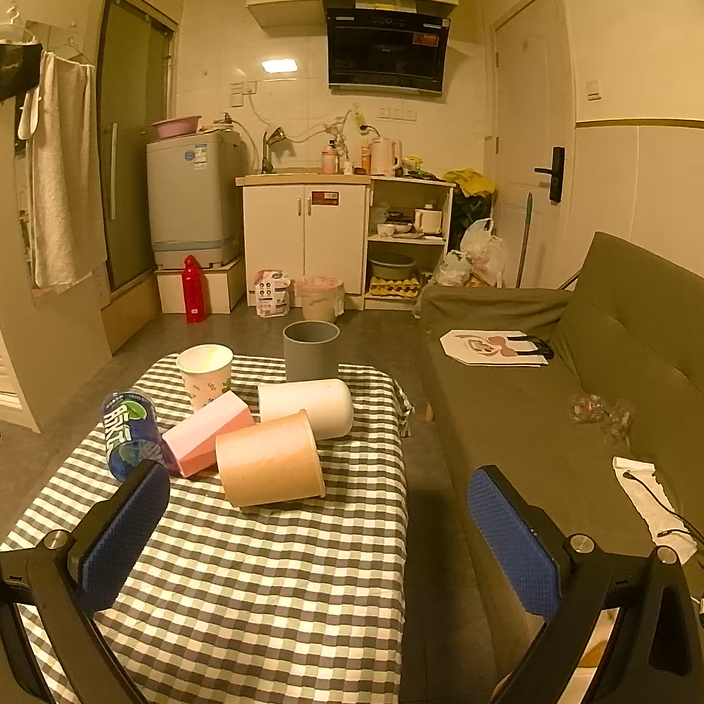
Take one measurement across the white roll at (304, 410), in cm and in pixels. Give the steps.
Real size ~ 10.0 cm
Edge pixels: (260, 414), (353, 407)
Size in the image = sqrt((353 - 260)**2 + (414 - 407)**2) = 93 px
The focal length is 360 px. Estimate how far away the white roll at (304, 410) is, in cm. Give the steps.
Distance = focal length * real size / size in the image = 360 * 10.0 / 93 = 38.7 cm
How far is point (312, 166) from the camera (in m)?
2.085
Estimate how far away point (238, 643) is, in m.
0.203
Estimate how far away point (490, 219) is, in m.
1.850
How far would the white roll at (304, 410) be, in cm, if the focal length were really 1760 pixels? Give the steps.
Distance = focal length * real size / size in the image = 1760 * 10.0 / 93 = 189.2 cm
